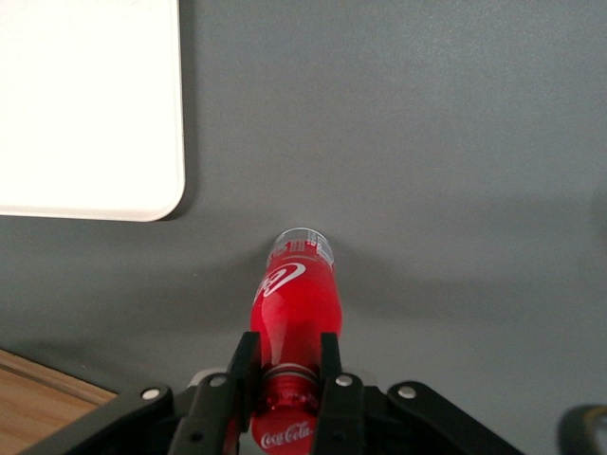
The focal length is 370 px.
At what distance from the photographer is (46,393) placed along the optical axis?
30.2 centimetres

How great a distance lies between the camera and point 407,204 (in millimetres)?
291

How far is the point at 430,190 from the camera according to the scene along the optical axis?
288 mm

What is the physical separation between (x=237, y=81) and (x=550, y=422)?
421 mm

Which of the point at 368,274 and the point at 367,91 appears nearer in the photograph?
the point at 367,91

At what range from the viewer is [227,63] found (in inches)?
10.26

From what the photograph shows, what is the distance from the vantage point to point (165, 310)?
1.021 ft

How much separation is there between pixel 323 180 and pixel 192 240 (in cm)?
11.6

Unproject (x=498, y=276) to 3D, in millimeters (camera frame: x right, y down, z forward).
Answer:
(162, 41, 309)

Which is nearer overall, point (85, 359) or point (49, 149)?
point (49, 149)

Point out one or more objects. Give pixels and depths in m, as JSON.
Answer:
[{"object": "tray", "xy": [86, 114], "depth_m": 0.267}, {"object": "coke bottle", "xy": [296, 299], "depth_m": 0.184}]

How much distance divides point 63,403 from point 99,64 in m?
0.271

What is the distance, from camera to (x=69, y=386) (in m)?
0.317

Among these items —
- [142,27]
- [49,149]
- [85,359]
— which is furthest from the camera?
[85,359]

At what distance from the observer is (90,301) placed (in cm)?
30.8

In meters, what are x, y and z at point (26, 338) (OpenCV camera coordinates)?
(-0.246, 0.097, 0.316)

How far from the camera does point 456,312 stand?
1.042ft

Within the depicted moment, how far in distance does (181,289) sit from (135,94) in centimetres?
15.6
